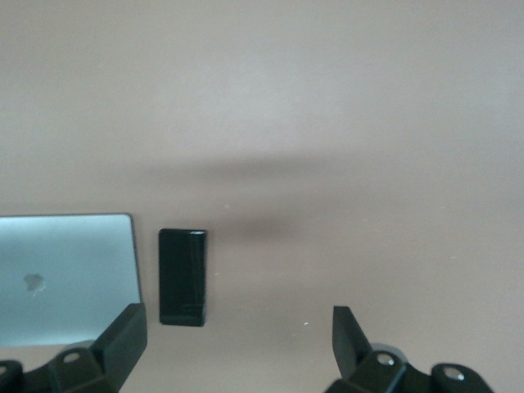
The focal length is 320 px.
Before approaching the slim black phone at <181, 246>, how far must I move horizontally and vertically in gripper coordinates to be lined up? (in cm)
Move 11 cm to the left and 5 cm down.
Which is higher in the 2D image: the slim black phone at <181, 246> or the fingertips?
The slim black phone at <181, 246> is higher in the 2D image.
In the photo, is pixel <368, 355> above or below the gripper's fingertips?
Pixel <368, 355> appears below the gripper's fingertips in the photo.
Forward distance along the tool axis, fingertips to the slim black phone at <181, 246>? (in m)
It's 0.31 m.
